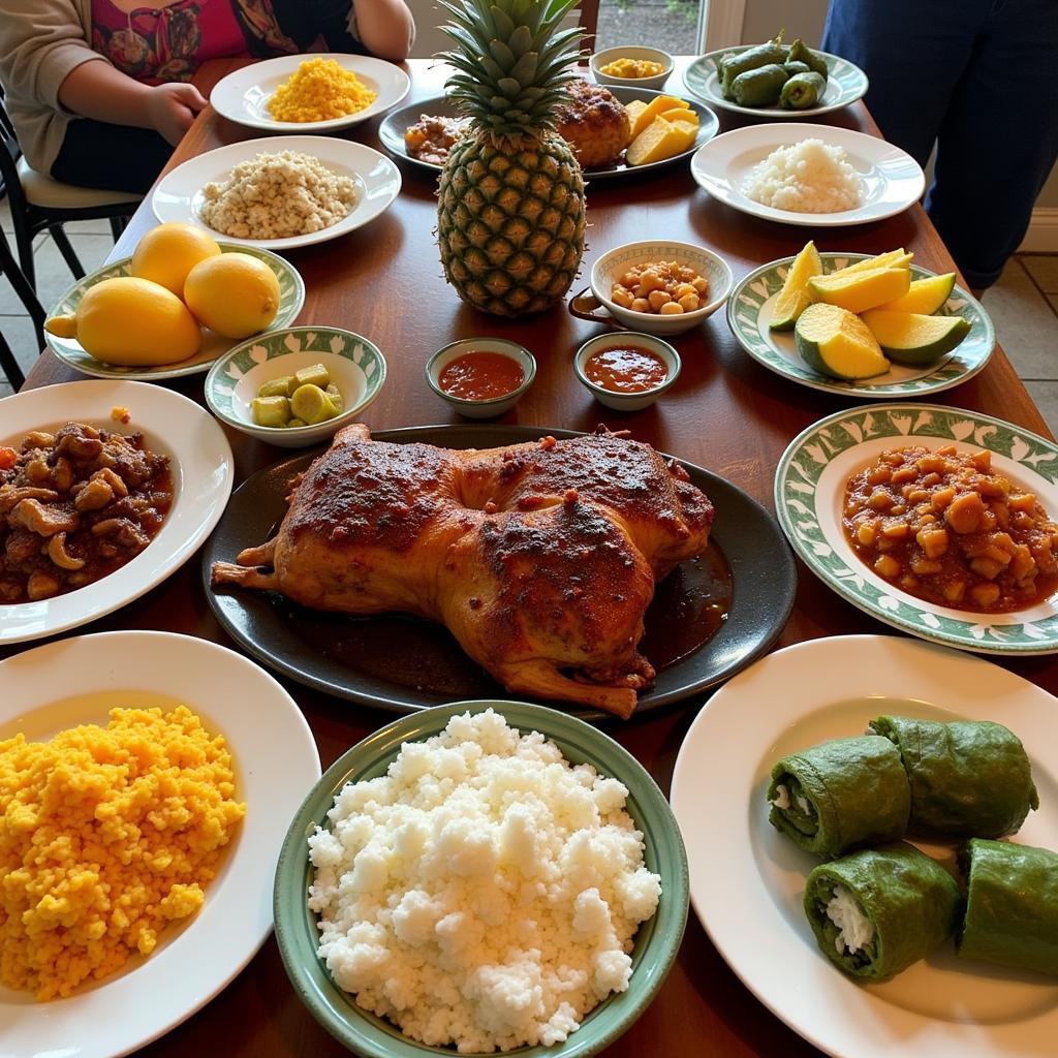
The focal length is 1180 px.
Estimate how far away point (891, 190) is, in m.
1.270
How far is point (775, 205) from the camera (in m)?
1.249
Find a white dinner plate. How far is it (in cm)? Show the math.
Location: (323, 148)
Endpoints: (155, 188), (398, 178)
Apparent size = √((398 − 155)² + (188 − 178)²) = 243 px
Physical size ≈ 27.1 cm
Distance from the camera = focal length × physical size / apparent size = 1180 × 27.1 / 243 = 131.6 cm
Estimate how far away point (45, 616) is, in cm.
83.6
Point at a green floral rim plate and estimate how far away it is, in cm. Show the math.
Location: (875, 389)
Endpoints: (729, 316), (987, 361)
Apparent size = √((987 − 729)² + (361 − 316)²) = 262 px
Physical size ≈ 23.2 cm
Distance from the camera = focal length × physical size / apparent size = 1180 × 23.2 / 262 = 104.5 cm
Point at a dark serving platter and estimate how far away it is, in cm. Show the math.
Location: (435, 654)
Endpoints: (211, 603), (790, 599)
Apparent size = √((790 − 211)² + (603 − 599)²) = 579 px
Physical size ≈ 41.8 cm
Distance from the camera = focal length × physical size / apparent size = 1180 × 41.8 / 579 = 85.2 cm
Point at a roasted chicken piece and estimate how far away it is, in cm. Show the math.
Location: (492, 552)
Endpoints: (217, 564), (699, 552)
Apparent size = √((699 − 217)² + (564 − 552)²) = 482 px
Physical size ≈ 34.4 cm
Distance from the camera = focal length × physical size / apparent size = 1180 × 34.4 / 482 = 84.2 cm
